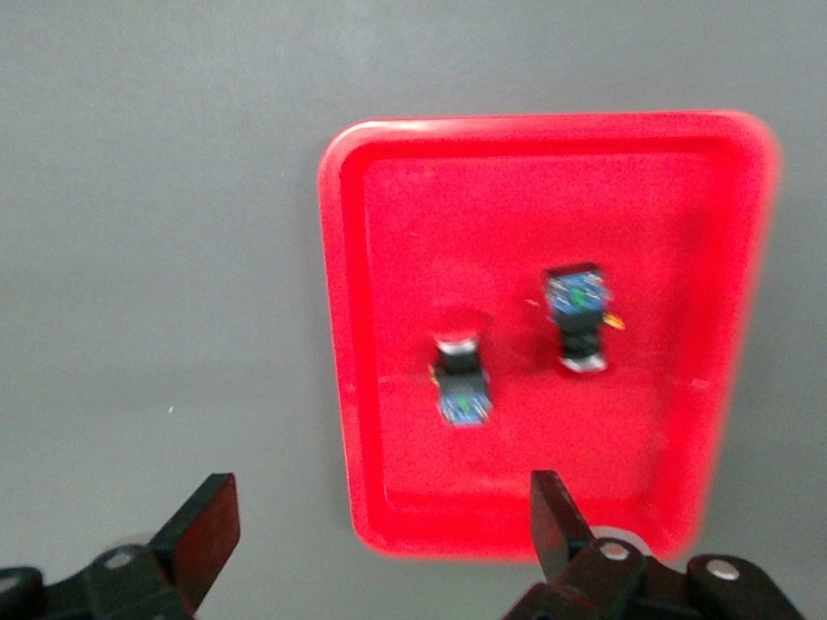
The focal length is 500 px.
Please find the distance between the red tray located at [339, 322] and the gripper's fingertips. Estimated at 7.3 in.
